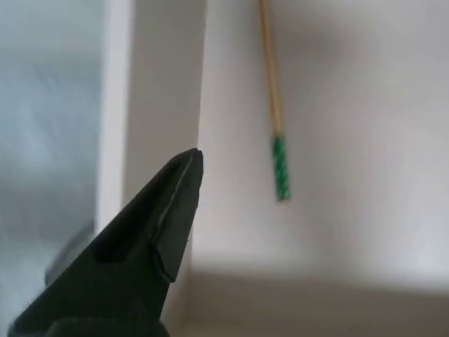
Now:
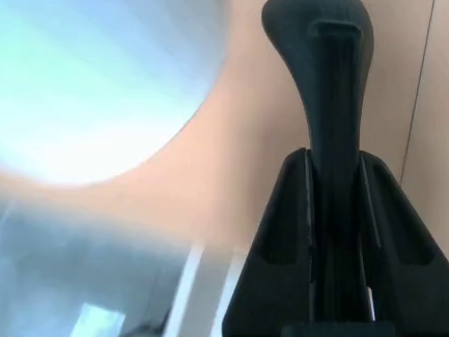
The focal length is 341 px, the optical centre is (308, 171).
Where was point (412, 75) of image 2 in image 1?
out of view
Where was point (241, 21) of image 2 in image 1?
out of view
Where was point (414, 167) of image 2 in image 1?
out of view
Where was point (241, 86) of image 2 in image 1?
out of view
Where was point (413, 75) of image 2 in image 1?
out of view
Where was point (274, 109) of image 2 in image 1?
out of view
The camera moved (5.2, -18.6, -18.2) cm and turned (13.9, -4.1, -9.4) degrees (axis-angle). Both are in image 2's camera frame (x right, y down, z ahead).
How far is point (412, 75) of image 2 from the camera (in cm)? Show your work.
Match in image 1: out of view, so can't triangulate
Depth ≈ 20.3 cm
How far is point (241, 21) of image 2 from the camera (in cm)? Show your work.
Match in image 1: out of view, so can't triangulate
Depth ≈ 21.9 cm
